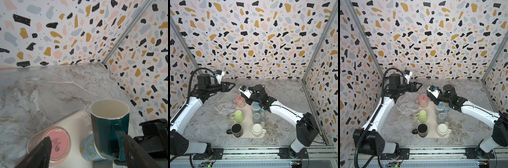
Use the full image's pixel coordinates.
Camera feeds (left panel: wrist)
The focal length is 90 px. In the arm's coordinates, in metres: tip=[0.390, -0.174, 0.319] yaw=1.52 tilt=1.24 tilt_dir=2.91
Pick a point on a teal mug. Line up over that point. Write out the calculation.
Teal mug: pixel (109, 127)
Going straight down, the gripper lands at: (41, 167)
Gap right in the picture ≈ 0.069 m
Gap up in the picture ≈ 0.040 m
Picture right, in the arm's axes = (cos(yaw), sin(yaw)) = (cos(1.52), sin(1.52)) = (0.051, 0.999)
Picture up, in the arm's axes = (-sin(yaw), cos(yaw)) = (-0.999, 0.051)
Move = gap right · picture right + gap up · picture up = 0.069 · (0.051, 0.999) + 0.040 · (-0.999, 0.051) = (-0.036, 0.071) m
Target = tip + move = (0.390, -0.174) + (-0.036, 0.071) = (0.354, -0.103) m
Length of the move = √((-0.036)² + 0.071²) = 0.080 m
Lined up already (within 0.02 m)? 0.080 ≥ 0.02, so no
